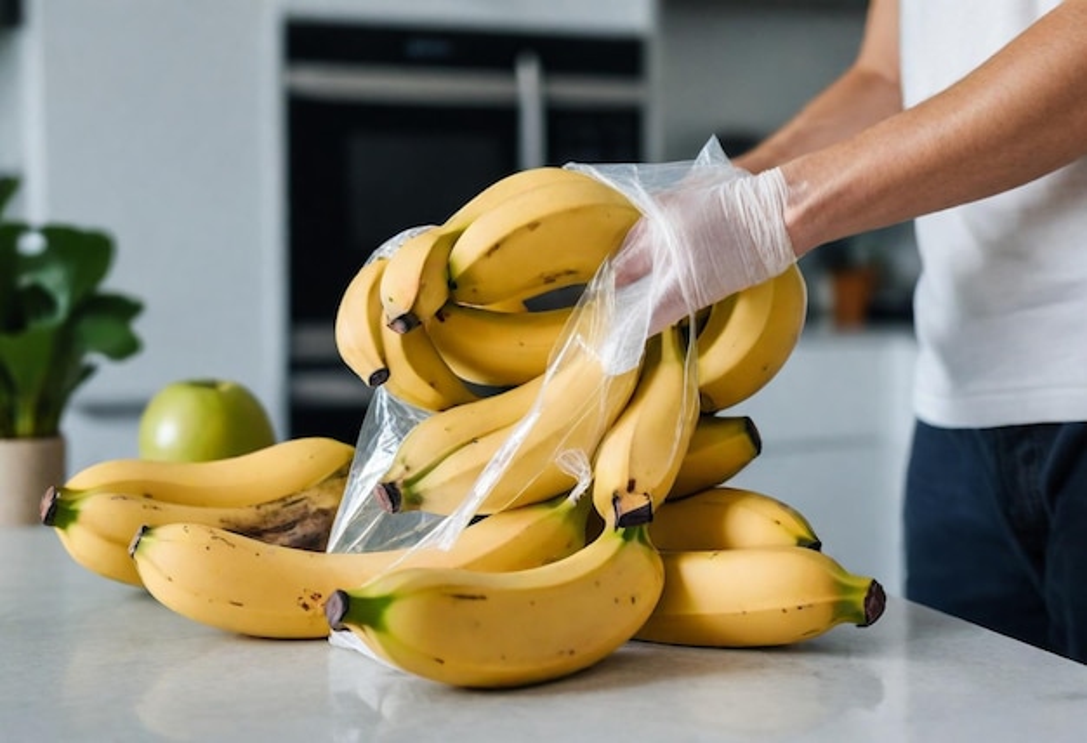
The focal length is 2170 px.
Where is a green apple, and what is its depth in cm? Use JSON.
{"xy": [204, 422], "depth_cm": 137.1}
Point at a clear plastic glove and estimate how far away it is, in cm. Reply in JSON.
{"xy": [707, 240], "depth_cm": 116.7}
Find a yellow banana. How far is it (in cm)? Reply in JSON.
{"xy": [309, 577], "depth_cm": 112.5}
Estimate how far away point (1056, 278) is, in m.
1.44
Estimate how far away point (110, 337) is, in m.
1.52
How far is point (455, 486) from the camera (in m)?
1.12
